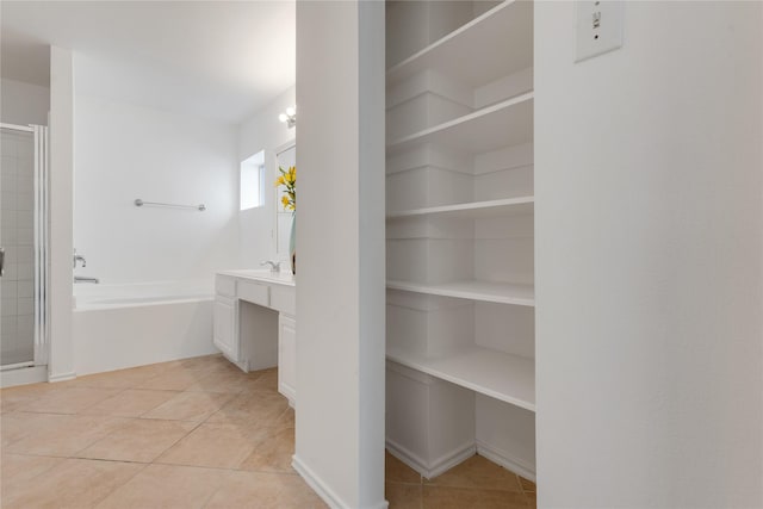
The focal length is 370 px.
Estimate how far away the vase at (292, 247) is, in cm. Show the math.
Opposite edges: (293, 211), (293, 275)
Physical size ≈ 39.7 cm
Size in pixels = 275 - 211 = 64 px
Distance = focal length * physical size / size in pixels = 370 * 39.7 / 64 = 229.5 cm
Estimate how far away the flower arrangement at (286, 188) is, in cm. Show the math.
Opposite edges: (290, 165), (289, 210)
Physical size ≈ 27.5 cm
Size in pixels = sqrt((290 - 289)^2 + (210 - 165)^2) = 45 px
Distance = focal length * physical size / size in pixels = 370 * 27.5 / 45 = 226.1 cm
